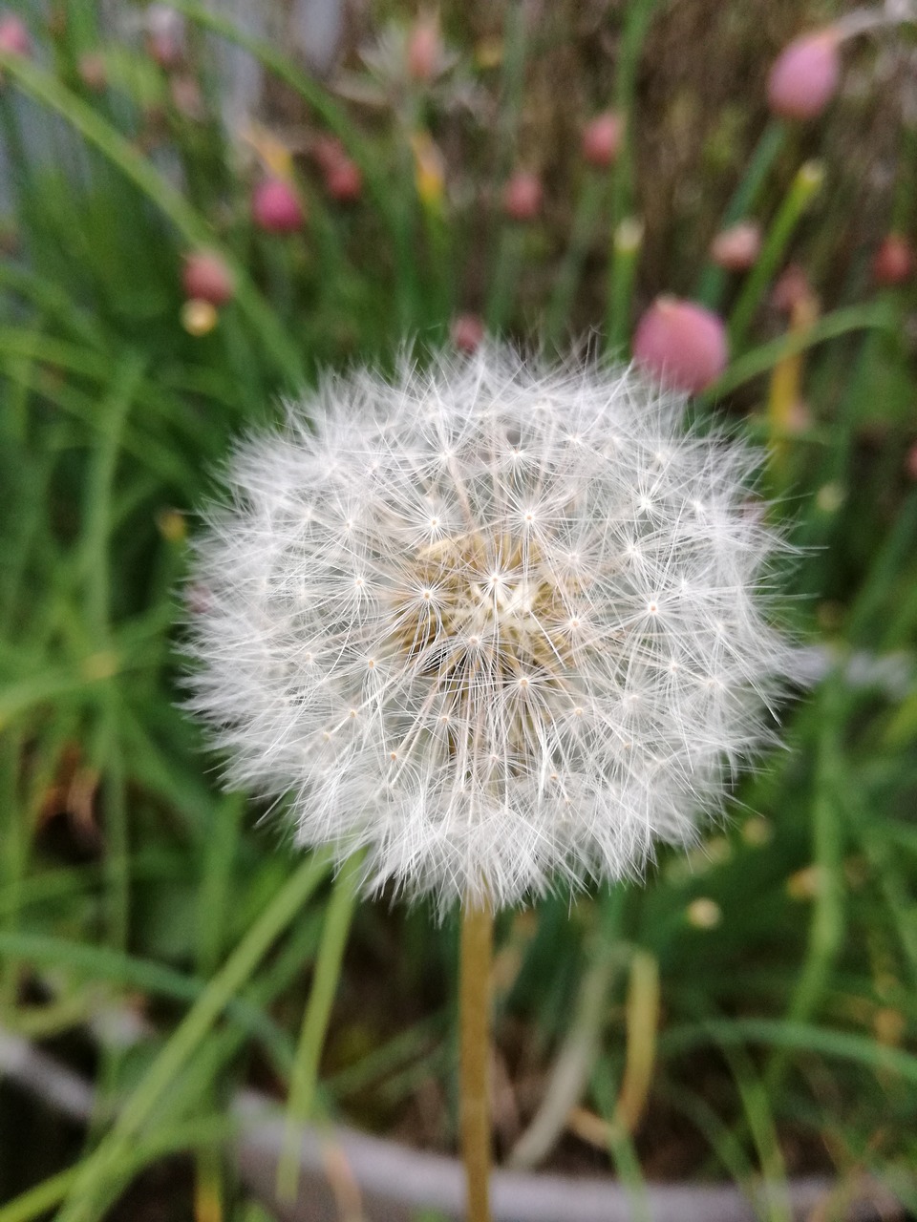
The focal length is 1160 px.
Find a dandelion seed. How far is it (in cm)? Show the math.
Pixel: (489, 621)
Edge pixels: (191, 616), (778, 636)
Size in pixels = sqrt((778 - 191)^2 + (636 - 616)^2) = 587 px
Real size: about 5.4 cm
Depth = focal length * real size / size in pixels = 1160 * 5.4 / 587 = 10.7 cm
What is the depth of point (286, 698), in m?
0.105
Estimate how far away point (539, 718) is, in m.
0.101
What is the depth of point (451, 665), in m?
0.102
